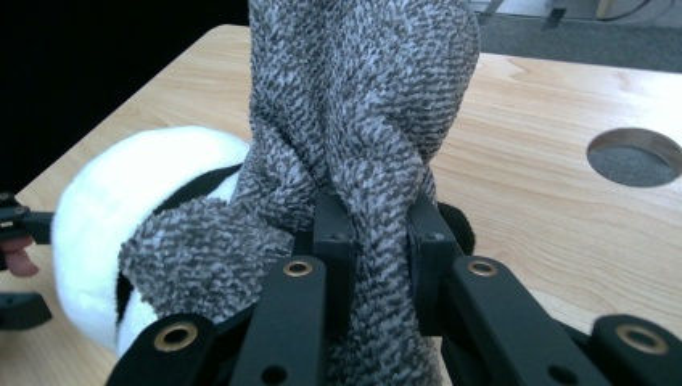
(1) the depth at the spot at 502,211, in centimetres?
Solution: 22.7 cm
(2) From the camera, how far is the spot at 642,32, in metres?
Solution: 1.129 m
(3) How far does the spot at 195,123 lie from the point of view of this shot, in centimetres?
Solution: 39.8 cm
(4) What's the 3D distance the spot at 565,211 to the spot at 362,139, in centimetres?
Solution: 18.7 cm
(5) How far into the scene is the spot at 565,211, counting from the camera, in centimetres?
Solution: 21.5 cm
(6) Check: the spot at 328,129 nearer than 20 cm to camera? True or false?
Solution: true
